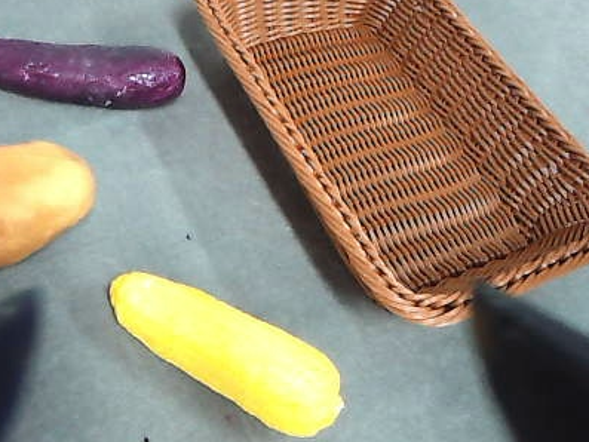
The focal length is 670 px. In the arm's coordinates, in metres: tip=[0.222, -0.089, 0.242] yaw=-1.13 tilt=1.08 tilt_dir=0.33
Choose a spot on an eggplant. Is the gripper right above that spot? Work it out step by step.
Eggplant: pixel (64, 70)
Spot straight below the gripper: below the picture
Error right in the picture ~ -0.089 m
Error up in the picture ~ 0.272 m
Picture right, in the arm's axes = (cos(yaw), sin(yaw)) = (cos(-1.13), sin(-1.13)) = (0.427, -0.904)
Picture up, in the arm's axes = (-sin(yaw), cos(yaw)) = (0.904, 0.427)
Move = error right * picture right + error up * picture up = -0.089 * (0.427, -0.904) + 0.272 * (0.904, 0.427) = (0.208, 0.197) m
Target = tip + move = (0.222, -0.089) + (0.208, 0.197) = (0.430, 0.108) m
Distance to move = sqrt(0.208**2 + 0.197**2) = 0.286 m
Lined up (within 0.02 m)? 0.286 >= 0.02, so no
